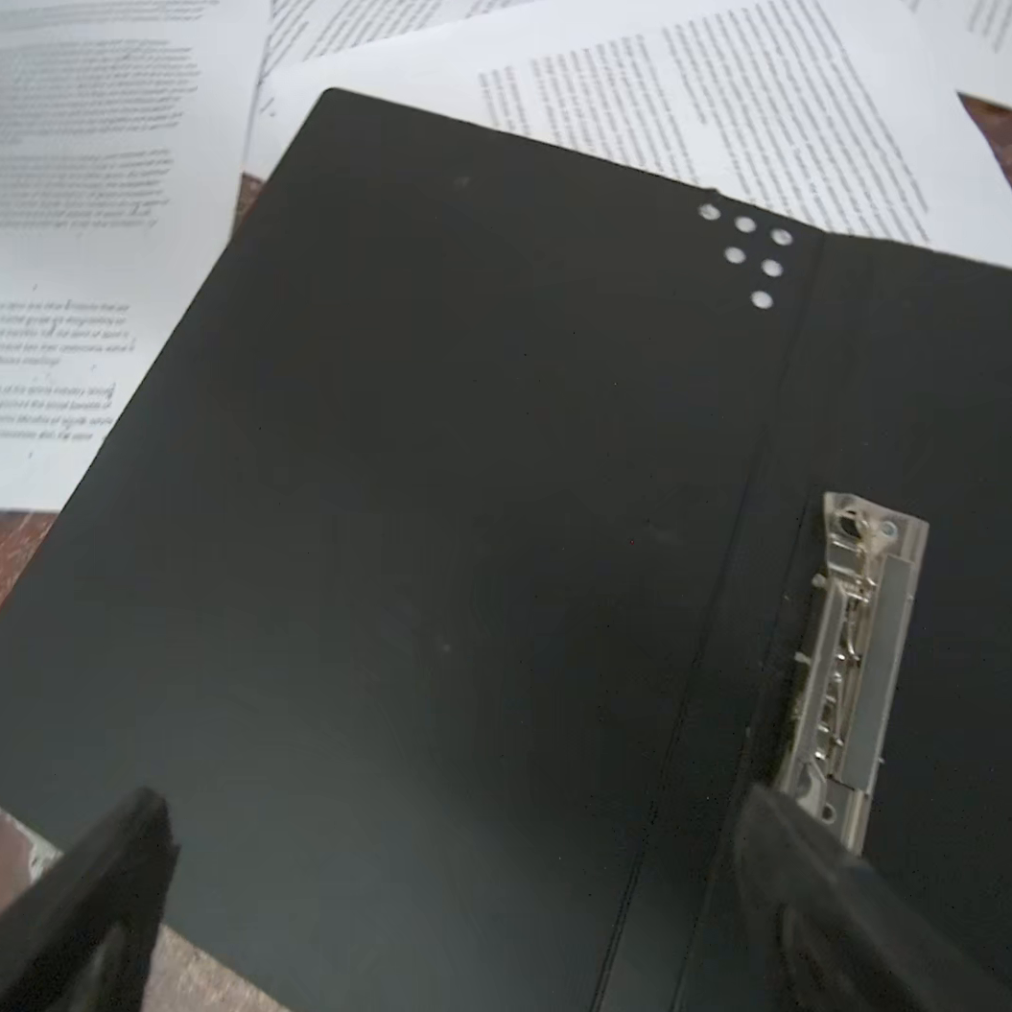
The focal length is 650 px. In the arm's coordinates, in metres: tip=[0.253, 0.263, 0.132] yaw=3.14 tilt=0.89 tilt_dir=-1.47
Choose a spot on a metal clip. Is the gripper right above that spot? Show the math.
Metal clip: pixel (872, 538)
Spot straight below the gripper: (492, 784)
Error right in the picture ≈ 0.130 m
Error up in the picture ≈ 0.068 m
Picture right, in the arm's axes = (cos(yaw), sin(yaw)) = (cos(3.14), sin(3.14)) = (-1.000, 0.002)
Picture up, in the arm's axes = (-sin(yaw), cos(yaw)) = (-0.002, -1.000)
Move = error right × picture right + error up × picture up = 0.130 × (-1.000, 0.002) + 0.068 × (-0.002, -1.000) = (-0.130, -0.068) m
Target = tip + move = (0.253, 0.263) + (-0.130, -0.068) = (0.123, 0.195) m
Length of the move = √((-0.130)² + (-0.068)²) = 0.147 m
Lined up (within 0.02 m)? 0.147 ≥ 0.02, so no
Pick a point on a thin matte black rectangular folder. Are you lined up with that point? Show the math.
Thin matte black rectangular folder: pixel (411, 599)
Spot straight below the gripper: (492, 784)
Error right in the picture ≈ -0.026 m
Error up in the picture ≈ 0.055 m
Picture right, in the arm's axes = (cos(yaw), sin(yaw)) = (cos(3.14), sin(3.14)) = (-1.000, 0.002)
Picture up, in the arm's axes = (-sin(yaw), cos(yaw)) = (-0.002, -1.000)
Move = error right × picture right + error up × picture up = -0.026 × (-1.000, 0.002) + 0.055 × (-0.002, -1.000) = (0.026, -0.055) m
Target = tip + move = (0.253, 0.263) + (0.026, -0.055) = (0.279, 0.208) m
Length of the move = √(0.026² + (-0.055)²) = 0.061 m
Lined up (within 0.02 m)? 0.061 ≥ 0.02, so no
